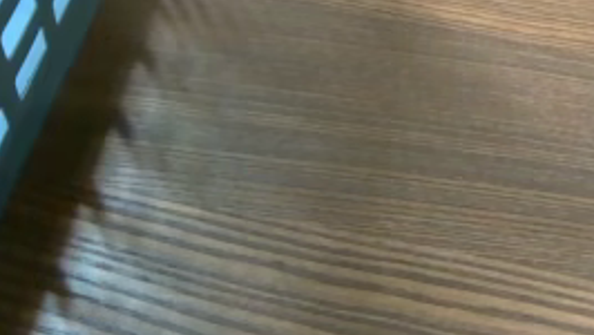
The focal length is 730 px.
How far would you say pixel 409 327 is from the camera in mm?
269

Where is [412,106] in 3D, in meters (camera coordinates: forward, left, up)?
(0.321, -0.052, 0.028)

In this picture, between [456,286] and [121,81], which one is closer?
[456,286]

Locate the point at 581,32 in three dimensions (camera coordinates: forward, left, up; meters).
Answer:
(0.344, -0.141, 0.067)

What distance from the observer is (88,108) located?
321mm

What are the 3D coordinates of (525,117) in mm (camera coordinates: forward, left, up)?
(317, -104, 23)

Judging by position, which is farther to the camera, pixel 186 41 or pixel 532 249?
pixel 186 41

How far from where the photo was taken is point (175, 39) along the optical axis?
342 millimetres

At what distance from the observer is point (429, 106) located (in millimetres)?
321

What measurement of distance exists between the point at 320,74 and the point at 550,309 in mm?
143

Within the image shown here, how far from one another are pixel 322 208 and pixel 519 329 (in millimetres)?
90

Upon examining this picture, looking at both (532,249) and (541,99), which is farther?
(541,99)

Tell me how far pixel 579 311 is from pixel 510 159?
0.233 ft

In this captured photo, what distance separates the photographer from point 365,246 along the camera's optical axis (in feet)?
0.938

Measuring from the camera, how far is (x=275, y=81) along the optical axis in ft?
1.079

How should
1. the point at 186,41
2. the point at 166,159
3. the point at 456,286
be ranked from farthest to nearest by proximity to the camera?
1. the point at 186,41
2. the point at 166,159
3. the point at 456,286

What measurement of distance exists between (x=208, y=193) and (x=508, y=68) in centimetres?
14.9

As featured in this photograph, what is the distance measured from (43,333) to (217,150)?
9.5 cm

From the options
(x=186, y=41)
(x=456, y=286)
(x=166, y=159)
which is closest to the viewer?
(x=456, y=286)

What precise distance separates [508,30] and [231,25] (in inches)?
5.25

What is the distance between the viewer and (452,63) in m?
0.333

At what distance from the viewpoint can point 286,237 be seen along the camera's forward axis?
0.288 metres

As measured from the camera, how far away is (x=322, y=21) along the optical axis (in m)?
0.347
